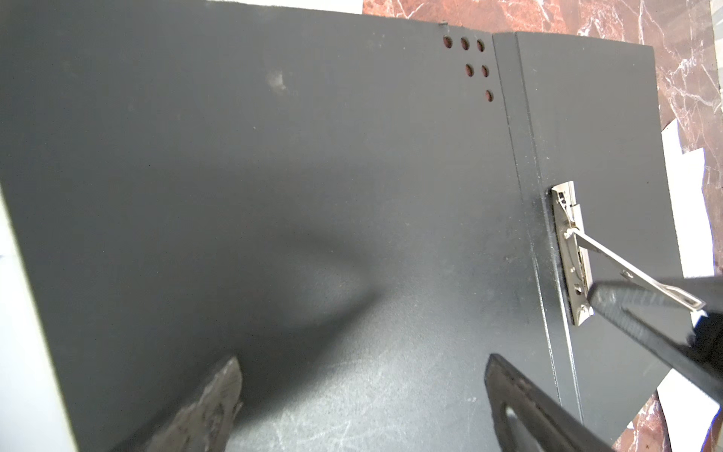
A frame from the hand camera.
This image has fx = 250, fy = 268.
Q: Taking 3 centimeters as the threshold, is the spot at pixel <64, 119> beyond it from the camera?
A: yep
Q: Taking 20 centimeters as the threshold, is the spot at pixel <226, 304> beyond it from the camera?
A: nope
Q: Taking 9 centimeters as the threshold, is the spot at pixel <377, 313> beyond it from the camera?
A: yep
Q: Taking 50 centimeters as the threshold, is the spot at pixel <572, 204> beyond it from the camera?
A: nope
Q: Taking 20 centimeters as the threshold, is the spot at pixel <639, 195> beyond it from the camera?
A: yep
Q: Taking 40 centimeters as the threshold, is the spot at pixel <584, 374> beyond it from the camera?
A: nope
Q: How much distance lies between the spot at pixel <584, 374> and the spot at pixel <221, 21>, point to point? Reply in plain English.
A: Best guess: 30.6 centimeters.
Q: I want to know how far the spot at pixel <221, 21> is from the camera. Reply in plain English.
A: Roughly 9.8 centimeters.
